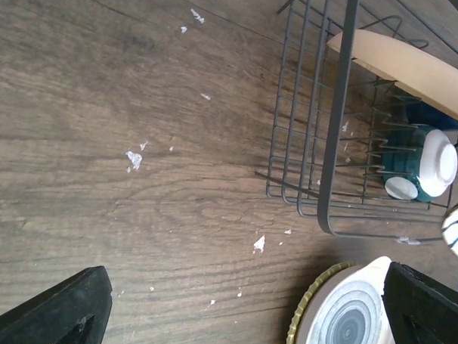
Judging by the photo, are the gripper fingertips left of the ribbed yellow-green plate @ (335, 269) or right of it?
a. left b. right
a
Would translating the gripper in the image's +x direction increase its horizontal distance from the rack @ (336, 114)?
a. No b. Yes
a
Hey, in this wrist-cam shot, is the rack @ (336, 114) down or up from the ribbed yellow-green plate @ (335, 269)?
a. down b. up
b
